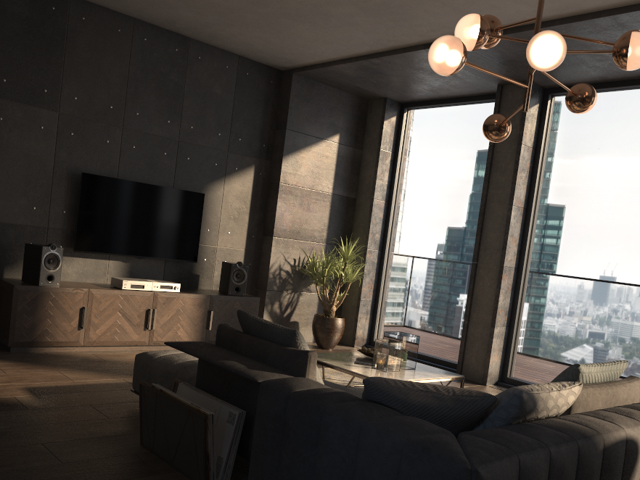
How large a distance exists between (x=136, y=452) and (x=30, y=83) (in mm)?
3736

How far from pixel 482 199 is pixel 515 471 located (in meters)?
4.77

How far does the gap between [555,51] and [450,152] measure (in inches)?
165

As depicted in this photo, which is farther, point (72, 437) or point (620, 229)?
point (620, 229)

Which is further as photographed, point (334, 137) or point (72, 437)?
point (334, 137)

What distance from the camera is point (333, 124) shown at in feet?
25.1

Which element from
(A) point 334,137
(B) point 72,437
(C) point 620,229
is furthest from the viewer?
(A) point 334,137

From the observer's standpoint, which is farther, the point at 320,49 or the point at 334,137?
the point at 334,137

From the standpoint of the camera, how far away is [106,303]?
5.66 m

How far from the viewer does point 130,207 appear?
621 cm

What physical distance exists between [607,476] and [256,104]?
559 centimetres

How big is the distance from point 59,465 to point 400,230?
538 centimetres

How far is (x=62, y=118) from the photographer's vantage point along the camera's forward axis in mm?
5839

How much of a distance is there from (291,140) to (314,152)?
0.36 metres

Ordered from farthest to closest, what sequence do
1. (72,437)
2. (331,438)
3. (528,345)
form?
(528,345)
(72,437)
(331,438)

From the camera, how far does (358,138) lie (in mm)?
7914

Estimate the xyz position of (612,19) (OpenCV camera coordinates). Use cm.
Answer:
(205, -154, 458)

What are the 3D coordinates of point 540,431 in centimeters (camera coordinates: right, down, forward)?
(82, 71, 231)

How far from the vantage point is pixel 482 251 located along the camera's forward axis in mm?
6493

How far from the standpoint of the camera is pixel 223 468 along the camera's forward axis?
290cm

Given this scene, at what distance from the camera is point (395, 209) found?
782cm

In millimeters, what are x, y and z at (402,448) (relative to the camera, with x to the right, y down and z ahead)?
(273, 692, 2076)

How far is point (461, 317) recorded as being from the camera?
6915 millimetres
